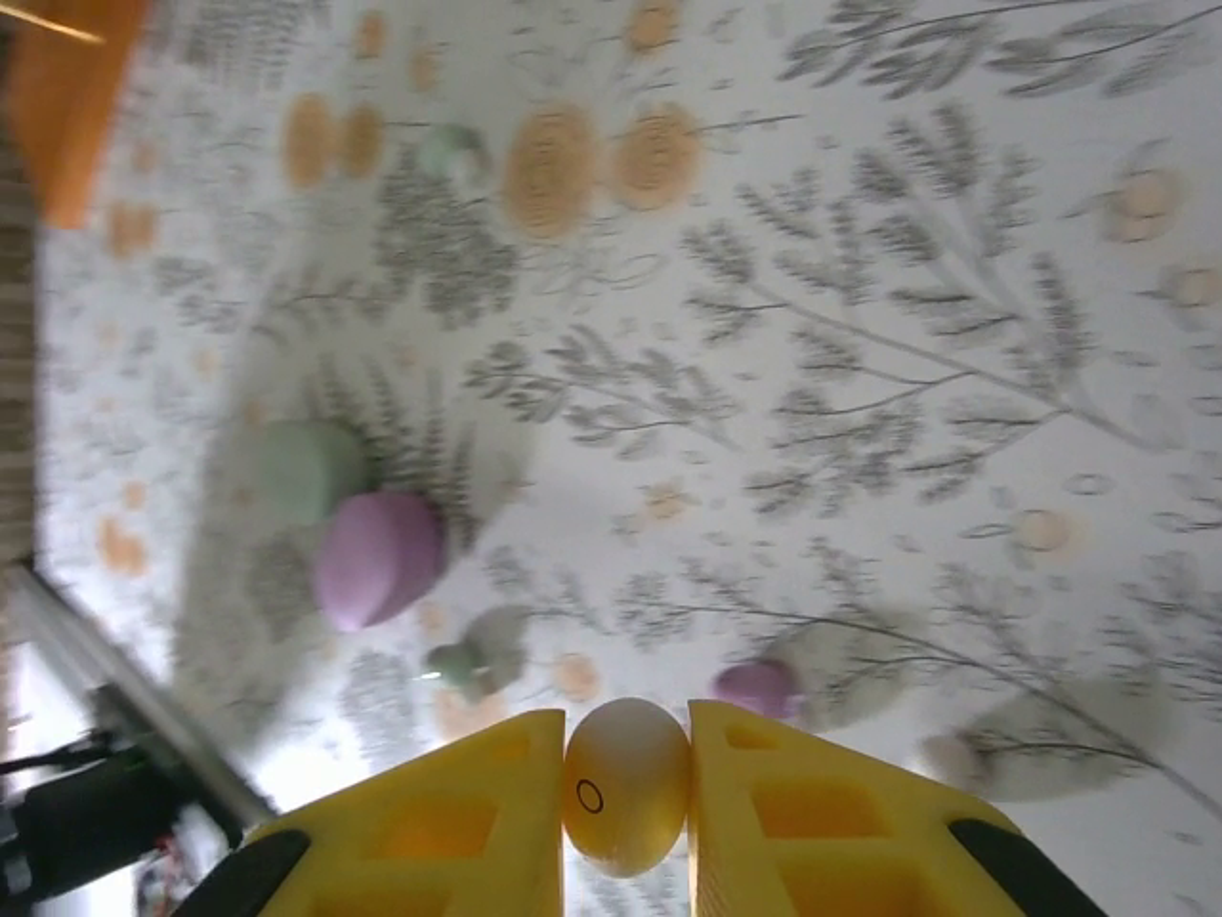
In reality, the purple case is 5.1 cm wide.
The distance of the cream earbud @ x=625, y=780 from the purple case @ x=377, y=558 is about 20.1 cm.
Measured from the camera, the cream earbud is 8.1 cm away.
